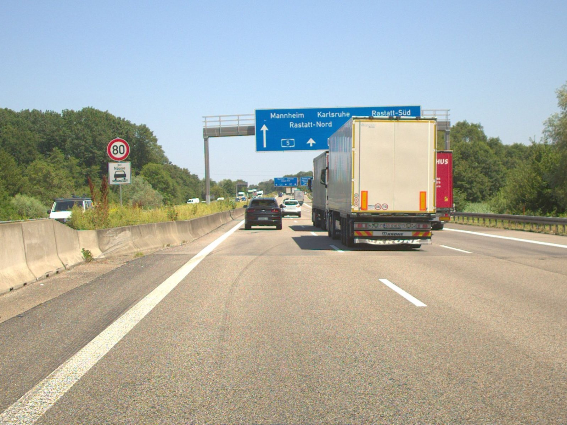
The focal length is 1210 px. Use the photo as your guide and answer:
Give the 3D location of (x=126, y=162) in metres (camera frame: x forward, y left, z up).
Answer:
(39.98, 5.16, 1.64)

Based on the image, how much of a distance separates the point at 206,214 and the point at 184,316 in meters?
40.0

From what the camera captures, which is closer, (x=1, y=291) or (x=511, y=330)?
(x=511, y=330)

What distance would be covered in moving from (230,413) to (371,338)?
4967 millimetres

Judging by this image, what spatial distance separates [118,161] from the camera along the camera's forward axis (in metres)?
39.6

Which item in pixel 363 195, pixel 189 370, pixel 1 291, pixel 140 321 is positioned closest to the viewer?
pixel 189 370

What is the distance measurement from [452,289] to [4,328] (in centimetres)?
905

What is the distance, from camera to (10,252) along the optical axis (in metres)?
21.1

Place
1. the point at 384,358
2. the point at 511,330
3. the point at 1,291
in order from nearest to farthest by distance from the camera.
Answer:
the point at 384,358 < the point at 511,330 < the point at 1,291

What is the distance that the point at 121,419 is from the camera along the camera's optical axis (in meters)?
8.54

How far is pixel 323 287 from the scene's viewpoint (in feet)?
70.0

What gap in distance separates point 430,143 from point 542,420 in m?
27.0

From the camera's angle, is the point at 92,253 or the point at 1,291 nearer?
the point at 1,291

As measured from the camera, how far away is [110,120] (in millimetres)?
40042

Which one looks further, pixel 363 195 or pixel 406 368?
pixel 363 195

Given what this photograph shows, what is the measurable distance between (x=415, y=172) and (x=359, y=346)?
22691mm

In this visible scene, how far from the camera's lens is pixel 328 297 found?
756 inches

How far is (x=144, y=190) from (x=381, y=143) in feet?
29.3

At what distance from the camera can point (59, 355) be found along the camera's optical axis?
475 inches

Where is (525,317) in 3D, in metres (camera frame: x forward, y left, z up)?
(16.13, -3.20, -1.38)

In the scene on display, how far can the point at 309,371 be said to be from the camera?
36.2ft

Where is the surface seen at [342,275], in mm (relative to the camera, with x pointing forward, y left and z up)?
(24925, -1203, -1282)

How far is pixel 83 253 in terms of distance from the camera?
28.7 m
